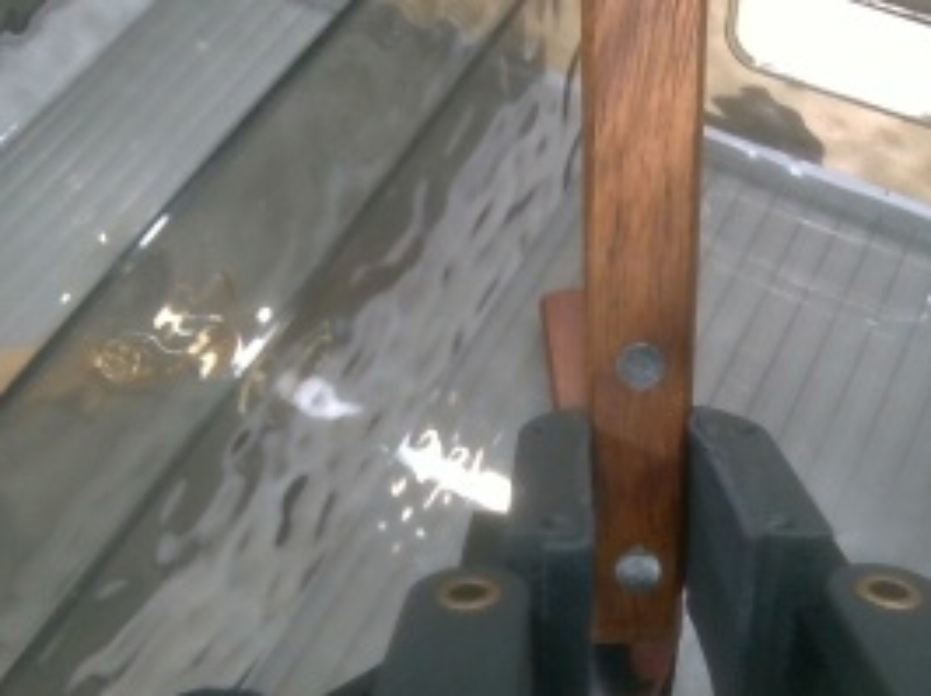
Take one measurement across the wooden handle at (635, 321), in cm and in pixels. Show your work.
True size ≈ 1.2 cm
Edges: (586, 321), (691, 321)
Size in pixels = 691 − 586 = 105 px
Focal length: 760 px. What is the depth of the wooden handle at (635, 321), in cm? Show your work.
Distance = focal length × true size ÷ size in pixels = 760 × 1.2 ÷ 105 = 8.7 cm
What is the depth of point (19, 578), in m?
0.155
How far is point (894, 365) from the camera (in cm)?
21.0
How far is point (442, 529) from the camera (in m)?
0.198
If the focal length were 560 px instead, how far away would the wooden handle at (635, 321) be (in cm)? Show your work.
Distance = focal length × true size ÷ size in pixels = 560 × 1.2 ÷ 105 = 6.4 cm
